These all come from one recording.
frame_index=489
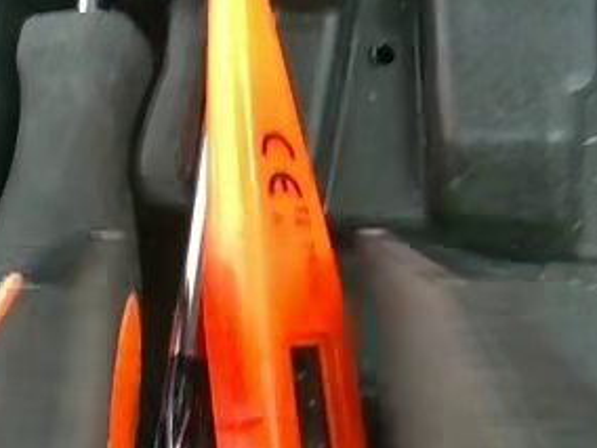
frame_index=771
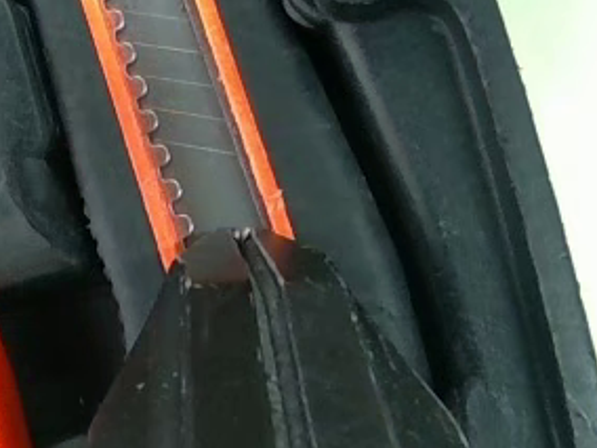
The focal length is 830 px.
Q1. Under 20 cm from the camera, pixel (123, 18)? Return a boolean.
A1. True

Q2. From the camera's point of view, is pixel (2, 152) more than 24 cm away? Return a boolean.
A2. False

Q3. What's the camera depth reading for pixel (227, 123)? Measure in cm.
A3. 9.7 cm.

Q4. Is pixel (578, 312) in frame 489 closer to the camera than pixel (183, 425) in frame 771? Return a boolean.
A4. False

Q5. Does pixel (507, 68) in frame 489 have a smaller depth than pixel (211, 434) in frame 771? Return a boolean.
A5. False

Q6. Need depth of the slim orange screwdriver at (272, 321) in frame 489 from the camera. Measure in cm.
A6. 9.3 cm.

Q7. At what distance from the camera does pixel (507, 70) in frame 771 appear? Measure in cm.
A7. 8.8 cm.

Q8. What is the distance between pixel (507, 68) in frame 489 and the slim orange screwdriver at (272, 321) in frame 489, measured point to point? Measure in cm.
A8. 4.1 cm.

